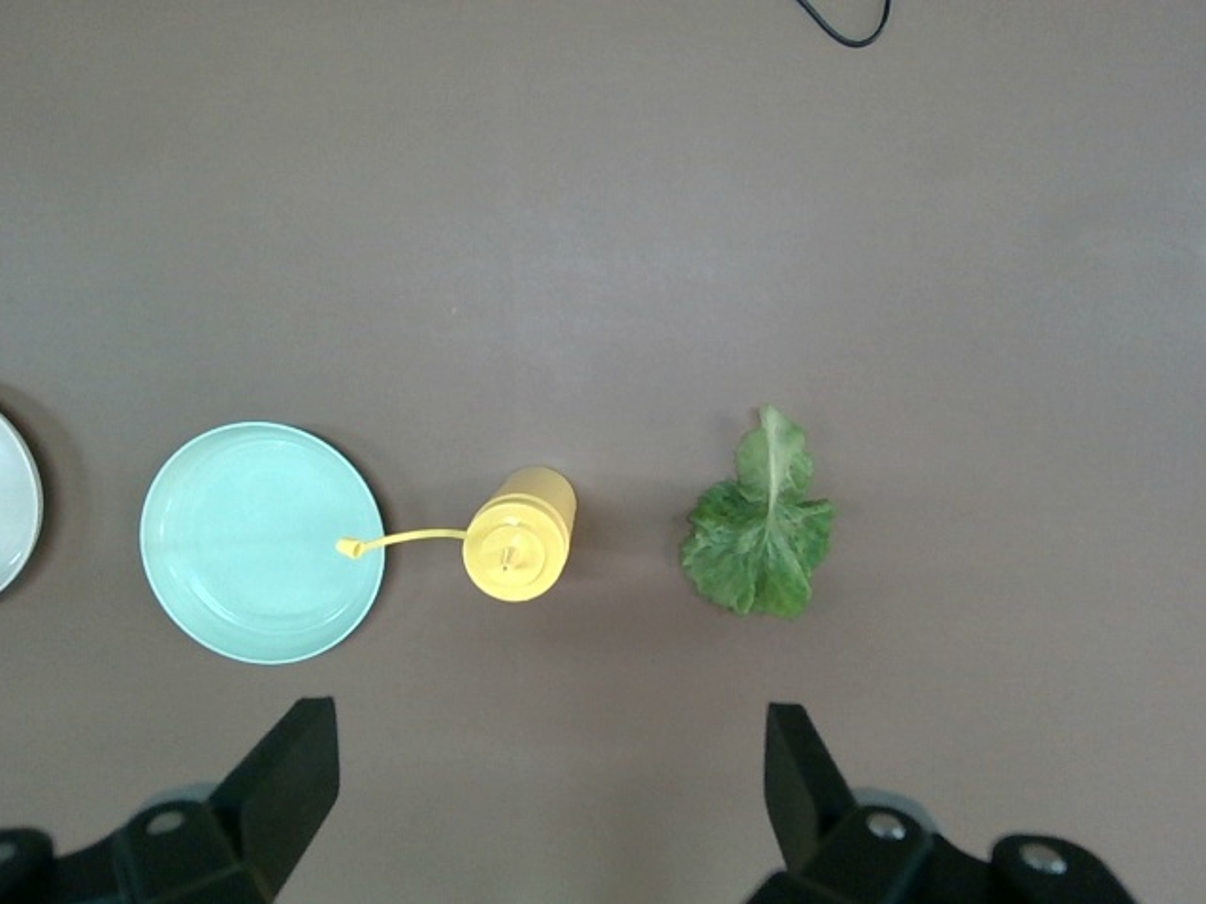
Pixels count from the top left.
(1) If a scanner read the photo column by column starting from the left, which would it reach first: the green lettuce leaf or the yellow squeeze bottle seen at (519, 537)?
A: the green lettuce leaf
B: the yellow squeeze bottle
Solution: B: the yellow squeeze bottle
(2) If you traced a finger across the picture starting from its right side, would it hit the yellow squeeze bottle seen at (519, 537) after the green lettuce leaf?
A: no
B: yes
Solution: B: yes
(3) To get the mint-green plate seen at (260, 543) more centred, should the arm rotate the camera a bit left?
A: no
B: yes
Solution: B: yes
